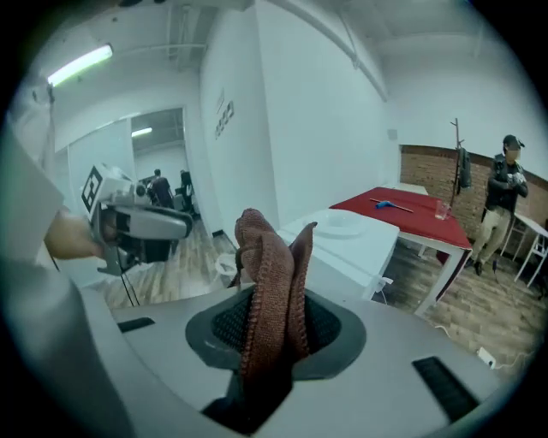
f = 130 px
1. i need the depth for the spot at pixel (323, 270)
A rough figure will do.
The spot at pixel (323, 270) lies at roughly 24 cm from the camera.
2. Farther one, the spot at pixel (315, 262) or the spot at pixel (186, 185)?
Between the spot at pixel (315, 262) and the spot at pixel (186, 185), the object deeper in the scene is the spot at pixel (186, 185).
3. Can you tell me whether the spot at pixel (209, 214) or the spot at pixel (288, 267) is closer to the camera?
Between the spot at pixel (209, 214) and the spot at pixel (288, 267), the one closer to the camera is the spot at pixel (288, 267).
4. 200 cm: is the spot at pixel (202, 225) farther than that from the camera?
yes
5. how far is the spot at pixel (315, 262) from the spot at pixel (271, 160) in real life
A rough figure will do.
Straight-line distance, the spot at pixel (271, 160) to the spot at pixel (315, 262): 42 cm.
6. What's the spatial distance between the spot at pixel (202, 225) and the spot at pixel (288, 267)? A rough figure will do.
The real-world distance between the spot at pixel (202, 225) and the spot at pixel (288, 267) is approximately 338 cm.
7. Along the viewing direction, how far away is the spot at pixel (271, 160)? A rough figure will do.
From the viewpoint of this photo, the spot at pixel (271, 160) is 49 cm away.
